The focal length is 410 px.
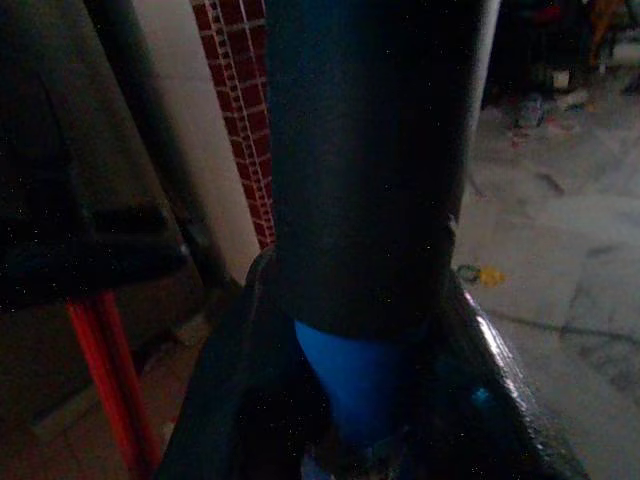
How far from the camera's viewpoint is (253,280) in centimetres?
6.8

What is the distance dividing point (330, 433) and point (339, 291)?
0.03 metres

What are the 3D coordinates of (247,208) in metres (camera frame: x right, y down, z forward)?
(-0.179, -0.068, 0.991)

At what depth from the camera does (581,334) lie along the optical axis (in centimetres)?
99.6

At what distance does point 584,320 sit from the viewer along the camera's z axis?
3.373 feet

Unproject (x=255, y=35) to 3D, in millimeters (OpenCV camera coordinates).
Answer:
(-122, -375, 753)

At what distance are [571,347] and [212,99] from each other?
3.315 ft

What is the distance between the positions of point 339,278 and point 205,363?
0.079 feet

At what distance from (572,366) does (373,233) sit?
109.2cm

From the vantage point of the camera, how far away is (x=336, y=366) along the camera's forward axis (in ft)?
0.19

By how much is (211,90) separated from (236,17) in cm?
17.6

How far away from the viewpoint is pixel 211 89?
85.4cm

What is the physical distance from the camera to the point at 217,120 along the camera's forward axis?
2.937ft

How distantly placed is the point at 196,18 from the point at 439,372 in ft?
2.77

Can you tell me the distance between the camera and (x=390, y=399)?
0.06 metres

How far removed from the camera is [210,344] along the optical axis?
0.203ft

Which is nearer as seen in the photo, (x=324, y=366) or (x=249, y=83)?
(x=324, y=366)

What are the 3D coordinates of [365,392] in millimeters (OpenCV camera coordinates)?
(7, 23, 61)

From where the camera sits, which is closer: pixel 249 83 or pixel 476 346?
pixel 476 346

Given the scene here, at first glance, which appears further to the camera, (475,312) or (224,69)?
(224,69)

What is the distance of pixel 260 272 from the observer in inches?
2.72
